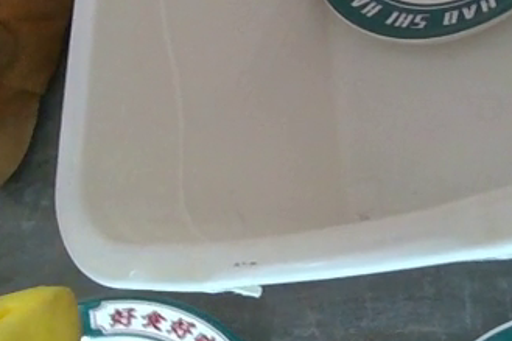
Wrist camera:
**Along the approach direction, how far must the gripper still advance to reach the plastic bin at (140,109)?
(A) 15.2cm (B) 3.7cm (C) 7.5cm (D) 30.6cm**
(A) 15.2cm

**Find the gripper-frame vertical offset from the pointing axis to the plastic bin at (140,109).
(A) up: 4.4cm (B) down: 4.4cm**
(B) down: 4.4cm

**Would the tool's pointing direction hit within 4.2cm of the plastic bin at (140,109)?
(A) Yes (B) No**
(B) No

